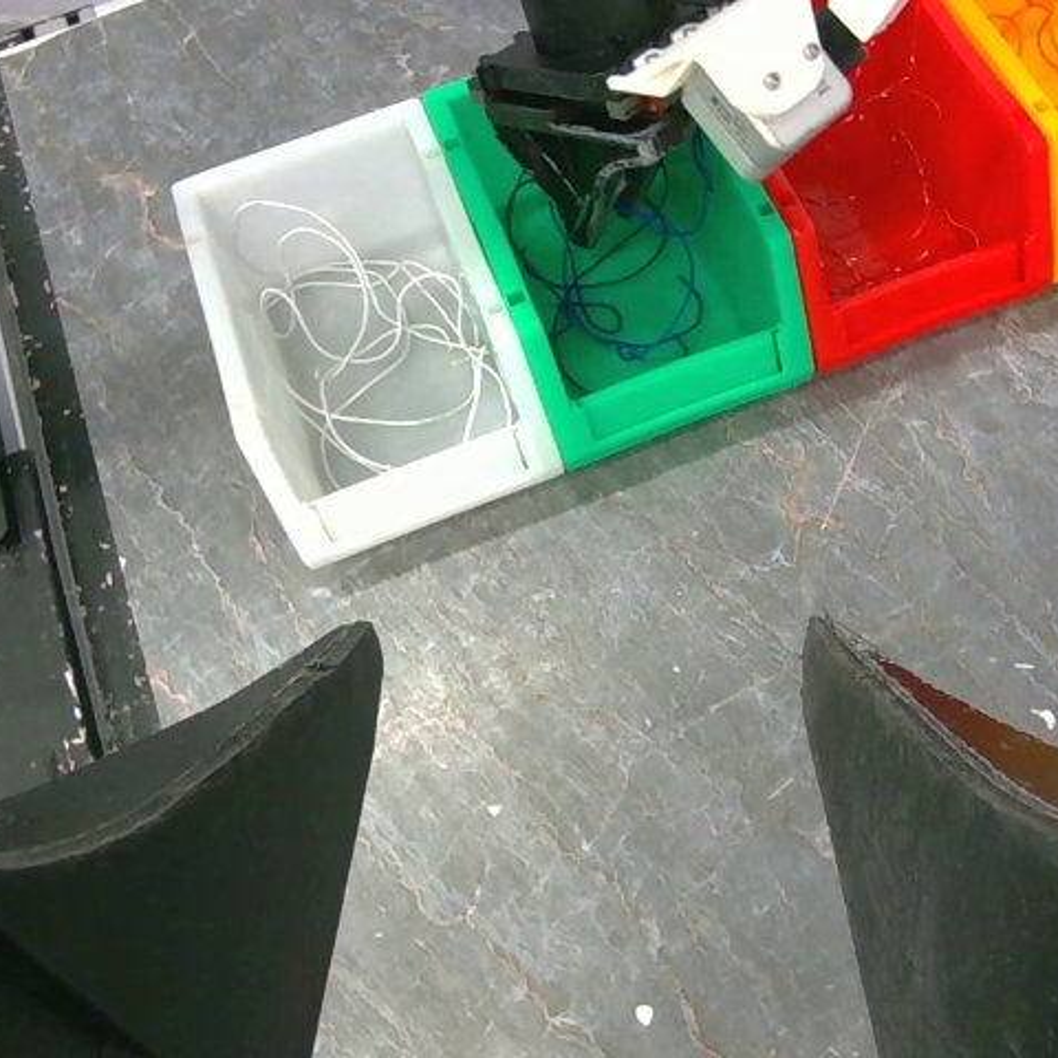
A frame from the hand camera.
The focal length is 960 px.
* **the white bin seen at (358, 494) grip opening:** 119 millimetres
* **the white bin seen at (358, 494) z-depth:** 407 millimetres
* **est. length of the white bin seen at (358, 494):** 184 millimetres
